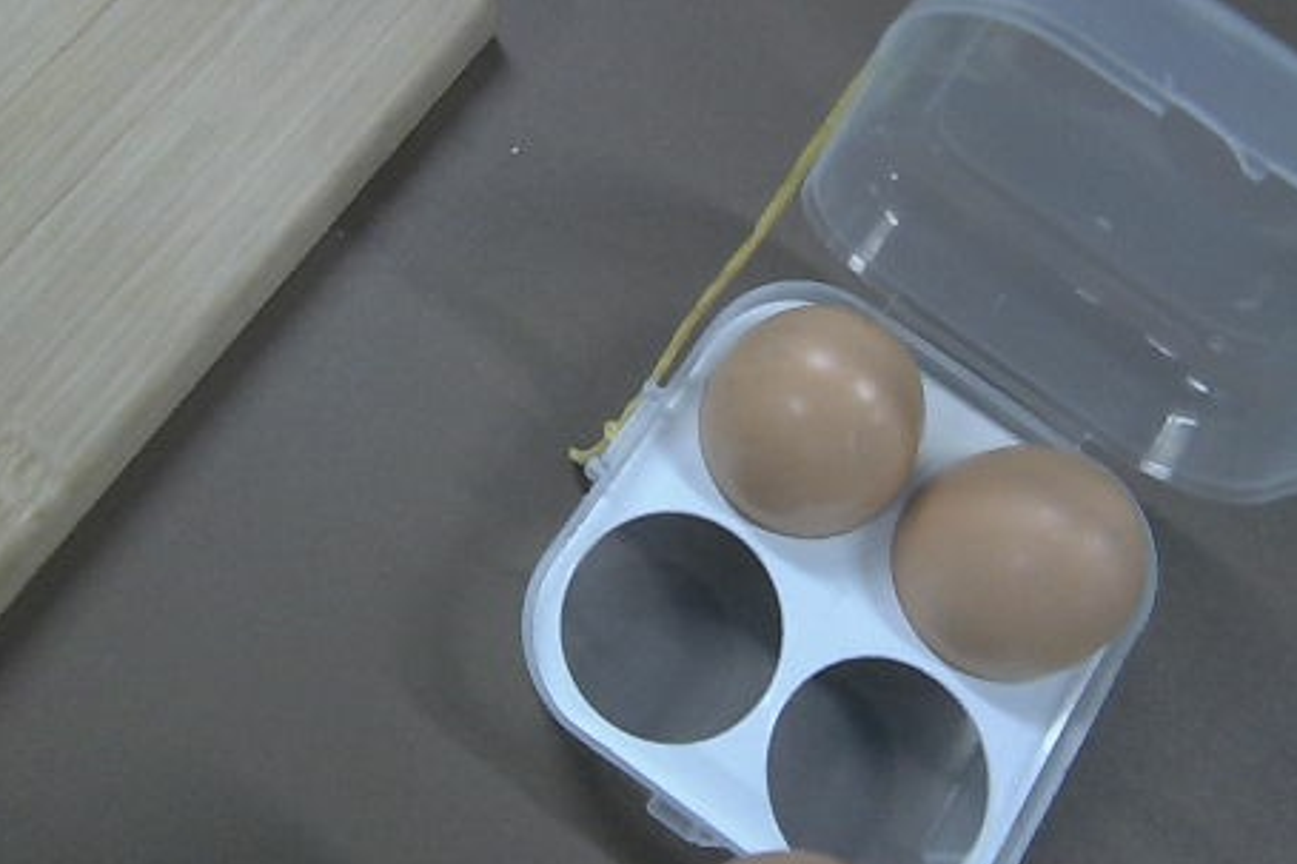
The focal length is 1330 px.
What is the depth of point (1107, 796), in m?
0.281
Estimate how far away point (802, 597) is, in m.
0.255
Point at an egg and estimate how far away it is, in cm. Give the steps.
Pixel: (813, 403)
Edges: (810, 306), (810, 537)
Span in pixels = 537 − 306 = 231 px
Actual span ≈ 4.4 cm
Distance = focal length × actual span ÷ span in pixels = 1330 × 4.4 ÷ 231 = 25.3 cm
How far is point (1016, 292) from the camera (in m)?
0.265
